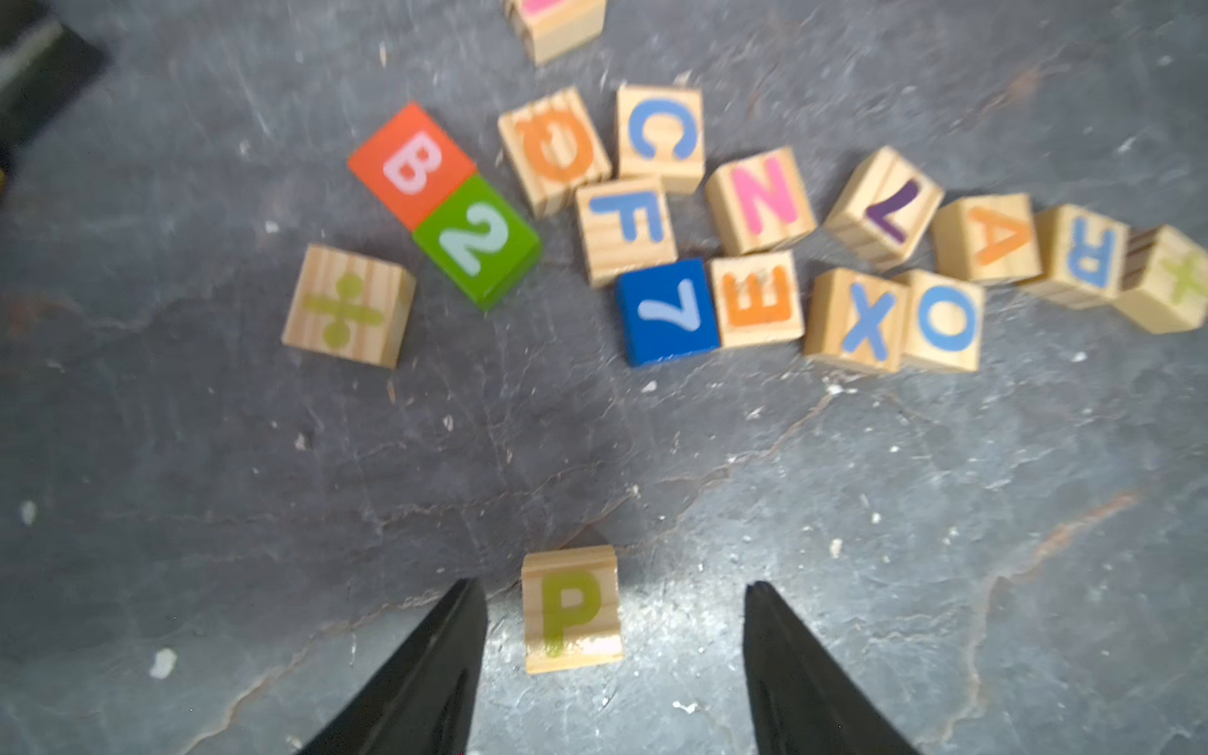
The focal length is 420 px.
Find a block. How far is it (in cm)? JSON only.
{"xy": [354, 294], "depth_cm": 13.1}
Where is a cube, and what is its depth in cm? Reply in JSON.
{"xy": [887, 206], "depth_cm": 15.5}
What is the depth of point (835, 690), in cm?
6.5
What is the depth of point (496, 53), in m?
0.157
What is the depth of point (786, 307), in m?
0.147
